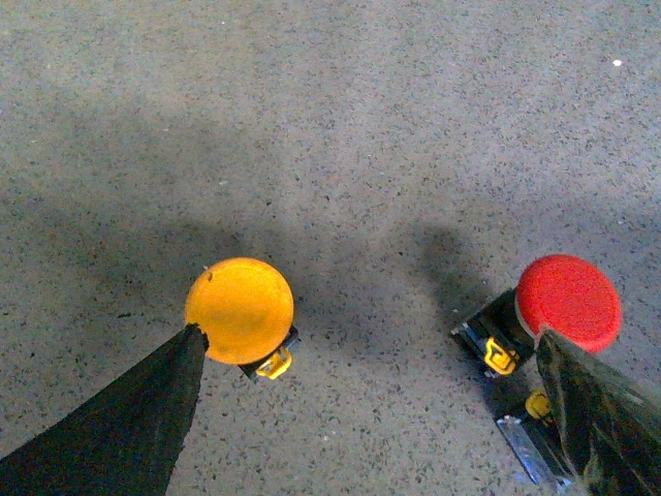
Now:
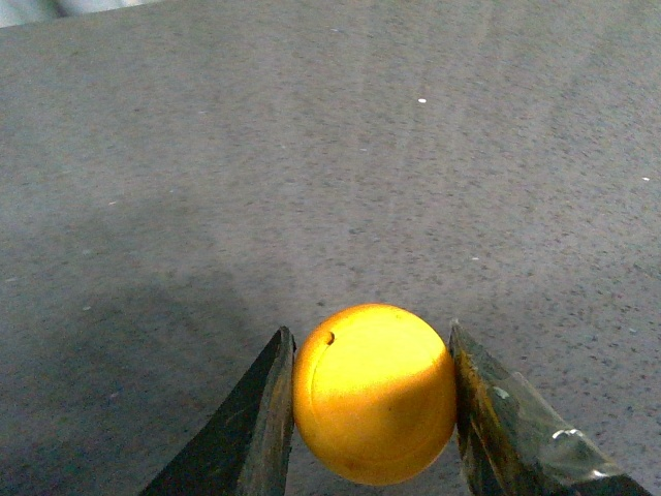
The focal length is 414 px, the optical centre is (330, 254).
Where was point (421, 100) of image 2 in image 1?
out of view
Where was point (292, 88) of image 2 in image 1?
out of view
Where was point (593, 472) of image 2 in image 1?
on the gripper
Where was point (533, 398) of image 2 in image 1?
on the gripper
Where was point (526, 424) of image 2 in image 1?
on the gripper
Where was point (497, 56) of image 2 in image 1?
out of view
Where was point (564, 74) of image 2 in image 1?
out of view
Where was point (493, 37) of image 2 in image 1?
out of view
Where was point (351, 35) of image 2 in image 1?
out of view
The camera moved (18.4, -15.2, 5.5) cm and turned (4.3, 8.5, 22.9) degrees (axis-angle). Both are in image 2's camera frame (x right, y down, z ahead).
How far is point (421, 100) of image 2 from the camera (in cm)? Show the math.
Same point in image 1: out of view, so can't triangulate
Depth by eye ≈ 35.4 cm
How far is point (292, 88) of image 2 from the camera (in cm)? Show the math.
Same point in image 1: out of view, so can't triangulate
Depth by eye ≈ 36.2 cm
